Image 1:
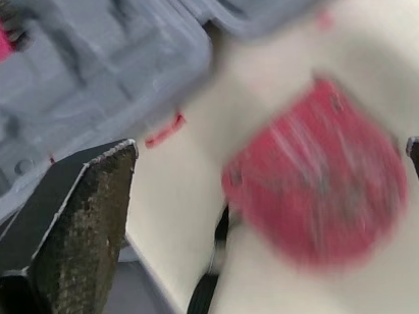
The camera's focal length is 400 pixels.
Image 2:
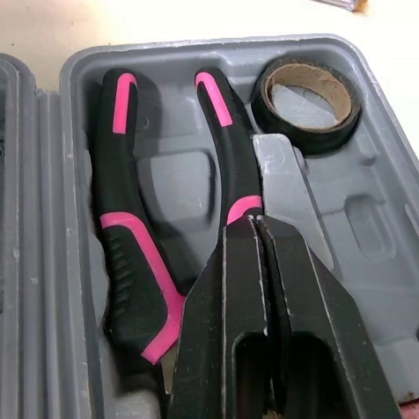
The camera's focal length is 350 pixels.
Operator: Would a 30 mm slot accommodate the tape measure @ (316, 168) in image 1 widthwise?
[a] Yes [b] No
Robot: b
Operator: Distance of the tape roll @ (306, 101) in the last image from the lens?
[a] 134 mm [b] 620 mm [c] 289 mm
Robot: a
